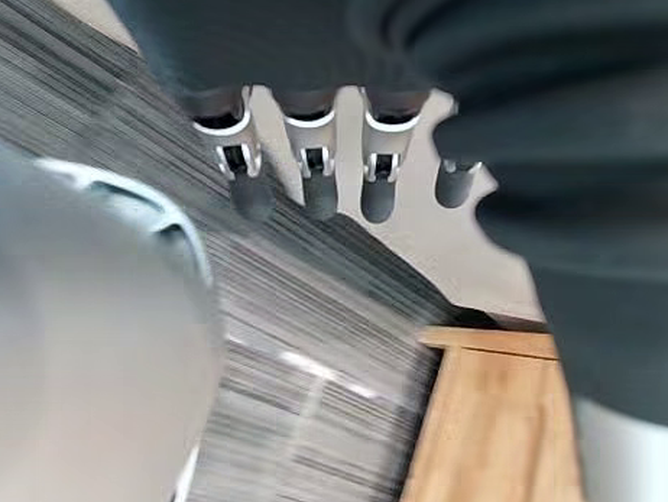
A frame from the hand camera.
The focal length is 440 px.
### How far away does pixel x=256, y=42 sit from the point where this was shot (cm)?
7.8 centimeters

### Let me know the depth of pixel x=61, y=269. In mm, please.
109 millimeters

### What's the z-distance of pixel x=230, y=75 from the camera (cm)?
8.9 centimeters

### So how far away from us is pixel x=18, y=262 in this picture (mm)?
100 millimeters

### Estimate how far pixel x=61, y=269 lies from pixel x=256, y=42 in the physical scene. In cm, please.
7.4 centimeters

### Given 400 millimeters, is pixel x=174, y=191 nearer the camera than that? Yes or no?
No

